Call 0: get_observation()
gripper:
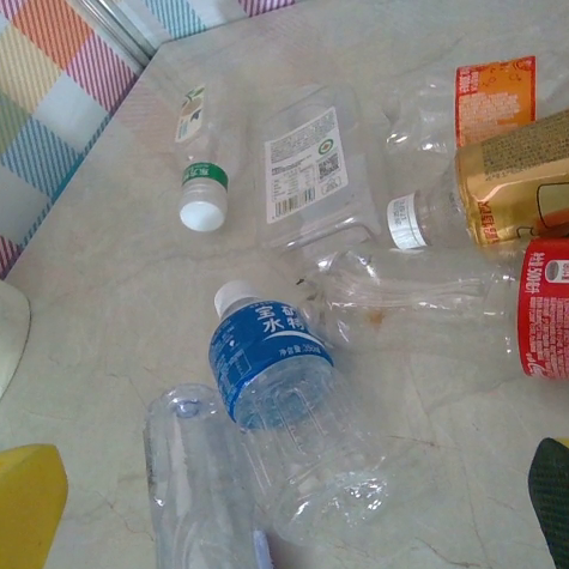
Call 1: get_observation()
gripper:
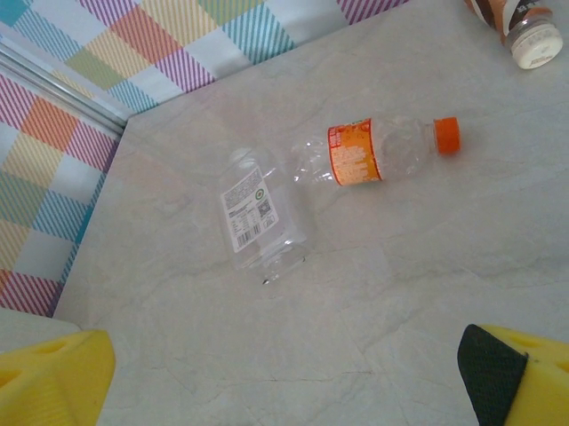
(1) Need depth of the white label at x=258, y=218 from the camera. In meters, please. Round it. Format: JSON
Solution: {"estimate_m": 0.36}
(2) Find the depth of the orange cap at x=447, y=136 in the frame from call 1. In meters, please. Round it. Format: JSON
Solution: {"estimate_m": 0.30}
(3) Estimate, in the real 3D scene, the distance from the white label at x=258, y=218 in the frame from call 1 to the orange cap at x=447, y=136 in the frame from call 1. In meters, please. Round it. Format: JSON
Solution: {"estimate_m": 0.19}
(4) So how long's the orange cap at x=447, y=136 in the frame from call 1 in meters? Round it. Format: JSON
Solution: {"estimate_m": 0.03}
